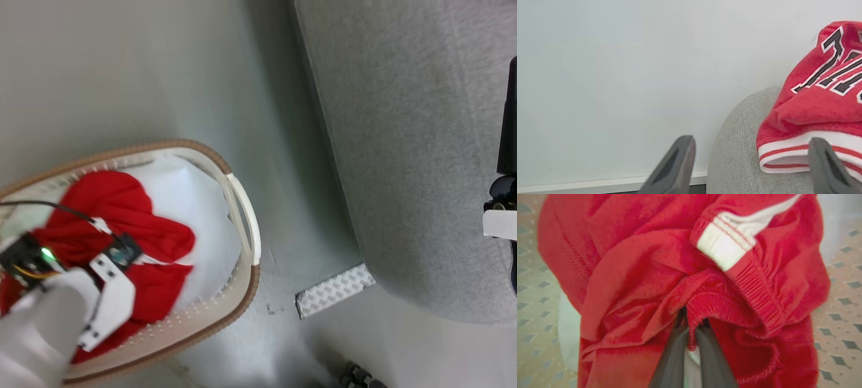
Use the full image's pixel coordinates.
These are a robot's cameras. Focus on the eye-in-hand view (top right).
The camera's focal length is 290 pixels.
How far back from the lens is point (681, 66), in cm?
46.8
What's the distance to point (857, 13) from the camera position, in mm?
414
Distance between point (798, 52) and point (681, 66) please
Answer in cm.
18.8
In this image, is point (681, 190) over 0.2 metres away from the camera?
nope
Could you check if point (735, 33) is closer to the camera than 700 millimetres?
yep
